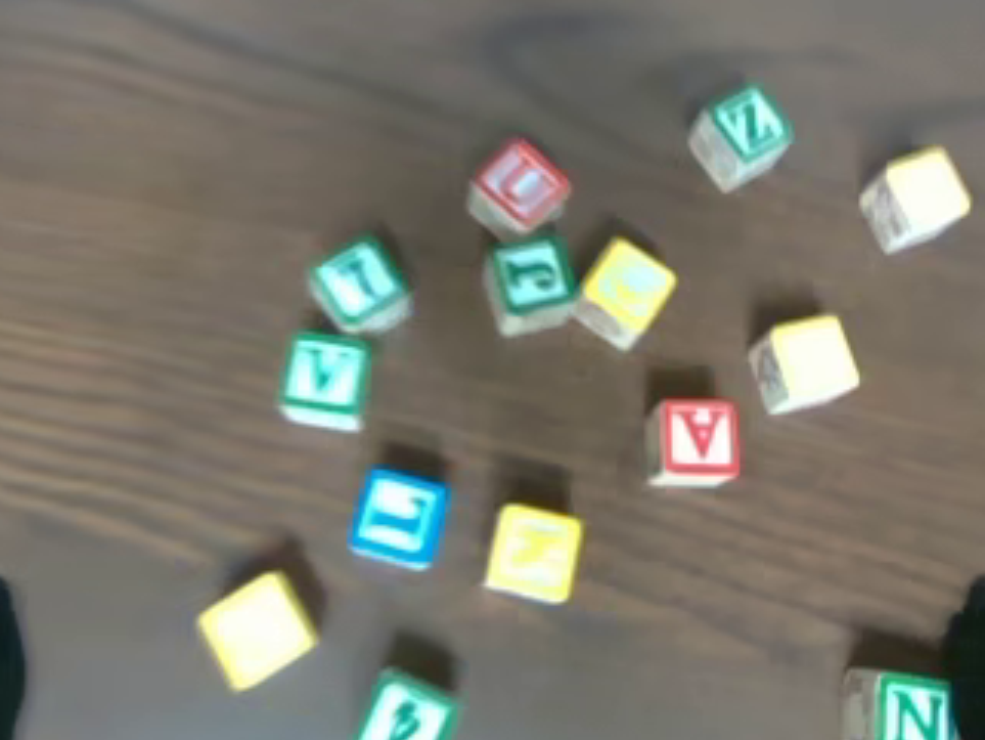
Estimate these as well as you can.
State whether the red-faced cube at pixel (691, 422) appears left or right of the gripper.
right
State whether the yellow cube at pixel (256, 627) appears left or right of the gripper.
left
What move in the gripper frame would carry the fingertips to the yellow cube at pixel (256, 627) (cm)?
7.8 centimeters left / 19.6 centimeters down / 19.4 centimeters forward
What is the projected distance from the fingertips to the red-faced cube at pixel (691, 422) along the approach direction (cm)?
about 25.7 centimeters
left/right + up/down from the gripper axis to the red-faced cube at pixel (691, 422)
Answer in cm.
8.5 centimeters right / 15.0 centimeters down
